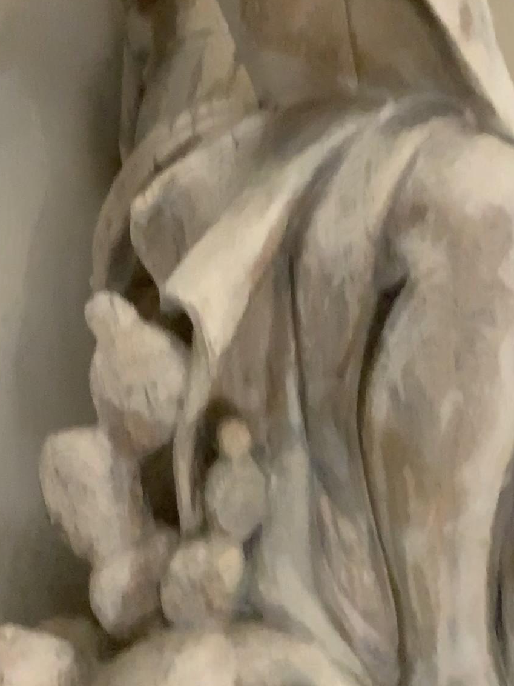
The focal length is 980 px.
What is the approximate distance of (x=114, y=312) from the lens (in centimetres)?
152

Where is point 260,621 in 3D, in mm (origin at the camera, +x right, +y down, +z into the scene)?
(4, 415, 1477)

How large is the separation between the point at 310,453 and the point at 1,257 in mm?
1009

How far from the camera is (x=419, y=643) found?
1.57 meters

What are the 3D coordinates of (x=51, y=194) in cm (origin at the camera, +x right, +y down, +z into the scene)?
(-52, -38, 244)

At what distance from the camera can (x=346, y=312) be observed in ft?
4.76

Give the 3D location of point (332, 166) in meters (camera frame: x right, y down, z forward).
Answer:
(0.12, -0.27, 1.50)

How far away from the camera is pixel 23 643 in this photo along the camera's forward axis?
1.54m

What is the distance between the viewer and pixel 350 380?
152cm

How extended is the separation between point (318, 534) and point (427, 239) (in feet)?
1.72

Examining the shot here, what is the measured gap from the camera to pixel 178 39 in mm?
2210

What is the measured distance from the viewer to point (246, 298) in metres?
1.44

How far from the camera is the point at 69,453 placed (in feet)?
5.09

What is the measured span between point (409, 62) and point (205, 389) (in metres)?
0.61

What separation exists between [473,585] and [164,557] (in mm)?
479

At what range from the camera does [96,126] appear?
2.68m
